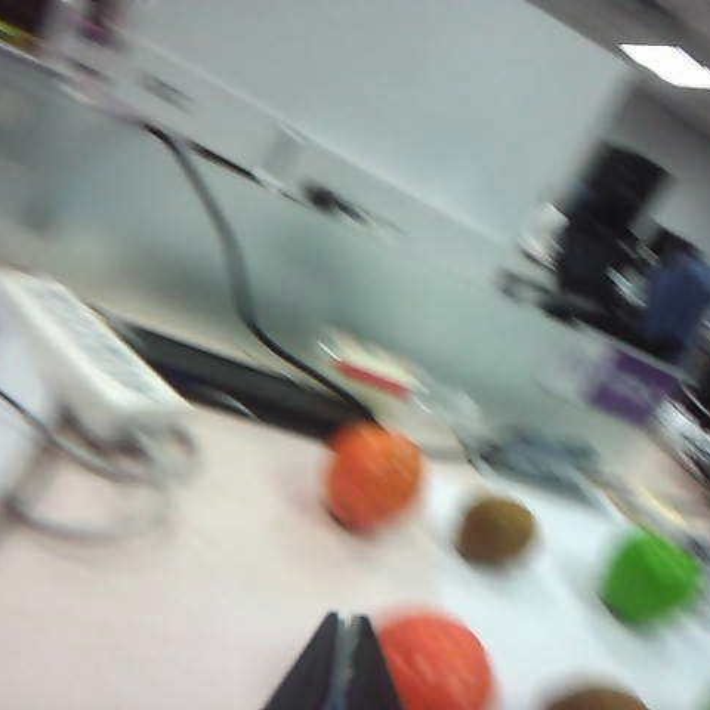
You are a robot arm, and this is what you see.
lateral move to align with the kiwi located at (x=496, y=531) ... Right by 7 cm.
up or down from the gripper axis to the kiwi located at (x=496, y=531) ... Down.
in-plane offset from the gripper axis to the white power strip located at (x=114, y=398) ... Left by 18 cm, down by 15 cm.
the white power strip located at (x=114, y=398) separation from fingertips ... 37 cm.
